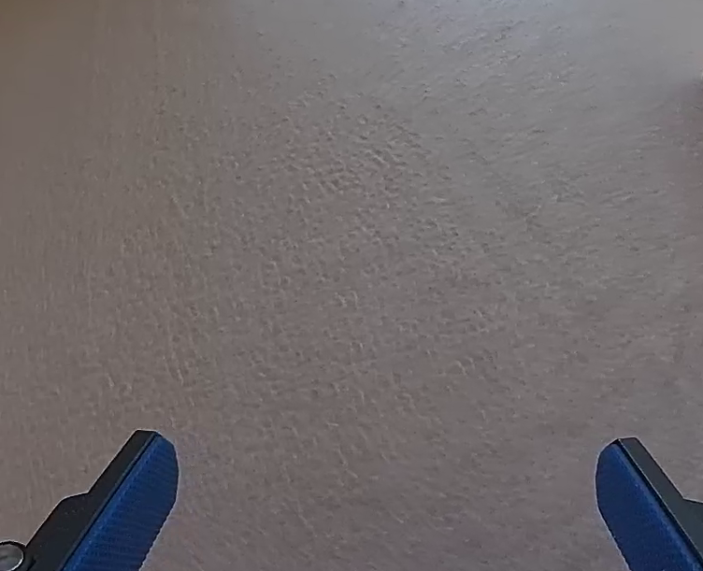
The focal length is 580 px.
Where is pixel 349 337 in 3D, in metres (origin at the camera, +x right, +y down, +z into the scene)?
(-0.001, 0.019, 0.210)

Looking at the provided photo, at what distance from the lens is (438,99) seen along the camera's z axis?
270 millimetres

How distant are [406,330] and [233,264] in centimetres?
7.1

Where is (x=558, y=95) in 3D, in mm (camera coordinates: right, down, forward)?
(110, -101, 282)

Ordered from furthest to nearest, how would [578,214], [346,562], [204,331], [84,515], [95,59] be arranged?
[95,59]
[578,214]
[204,331]
[346,562]
[84,515]

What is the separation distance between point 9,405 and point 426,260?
0.173 m

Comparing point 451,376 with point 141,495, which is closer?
point 141,495

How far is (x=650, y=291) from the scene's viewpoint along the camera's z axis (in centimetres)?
23.1

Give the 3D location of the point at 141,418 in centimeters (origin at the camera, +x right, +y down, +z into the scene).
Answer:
(-7.4, 4.6, 19.0)

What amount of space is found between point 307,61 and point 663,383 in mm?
225

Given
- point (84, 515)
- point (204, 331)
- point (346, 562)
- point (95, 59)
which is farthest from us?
point (95, 59)

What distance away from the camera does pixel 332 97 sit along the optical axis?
264mm

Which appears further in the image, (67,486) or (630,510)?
(67,486)

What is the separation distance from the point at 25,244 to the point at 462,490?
0.198 metres

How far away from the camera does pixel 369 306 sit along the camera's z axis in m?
0.217

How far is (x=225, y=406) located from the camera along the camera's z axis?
195 mm

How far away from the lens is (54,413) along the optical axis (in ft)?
0.611

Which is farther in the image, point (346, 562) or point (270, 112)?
point (270, 112)

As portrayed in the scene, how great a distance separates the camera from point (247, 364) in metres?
0.202

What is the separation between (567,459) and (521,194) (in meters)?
0.118

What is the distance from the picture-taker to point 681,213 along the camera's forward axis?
0.832 ft

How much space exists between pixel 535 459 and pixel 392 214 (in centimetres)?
11.3

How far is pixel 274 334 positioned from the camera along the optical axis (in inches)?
8.20
